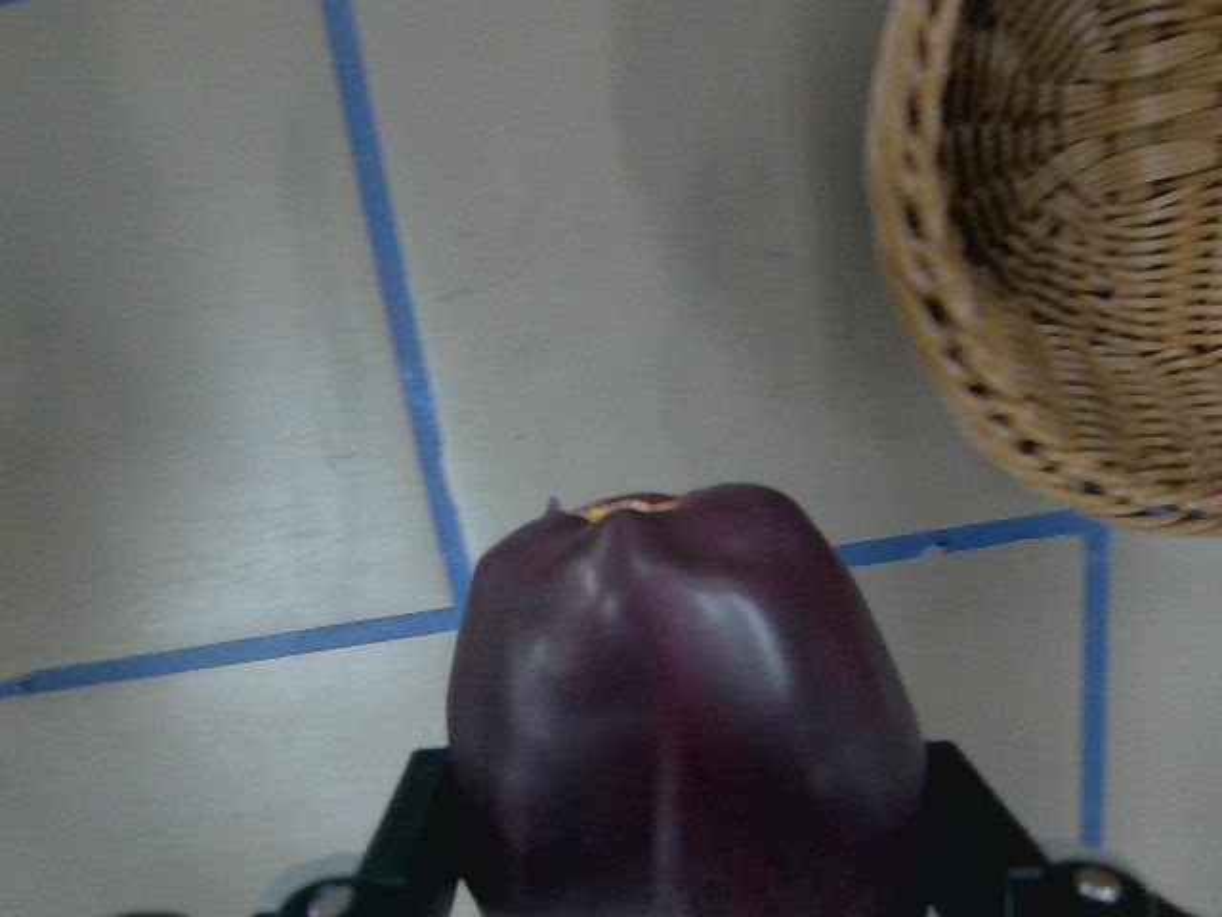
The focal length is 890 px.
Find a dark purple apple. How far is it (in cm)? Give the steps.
Pixel: (684, 736)
Edge pixels: (449, 700), (907, 700)
Size in pixels = 907 - 449 = 458 px
Physical size ≈ 7.4 cm
Depth = focal length × physical size / size in pixels = 890 × 7.4 / 458 = 14.4 cm
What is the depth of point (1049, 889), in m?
0.105
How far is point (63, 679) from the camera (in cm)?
32.8
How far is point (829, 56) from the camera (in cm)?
27.7
